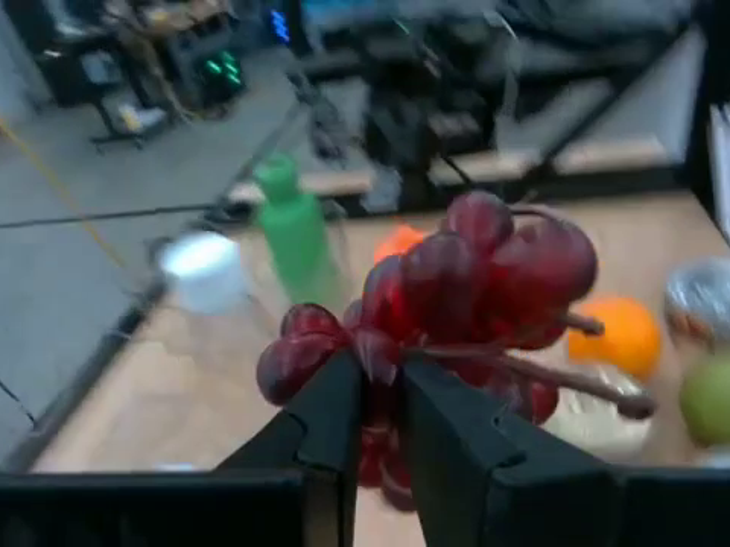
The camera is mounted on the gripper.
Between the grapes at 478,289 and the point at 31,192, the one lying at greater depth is the point at 31,192.
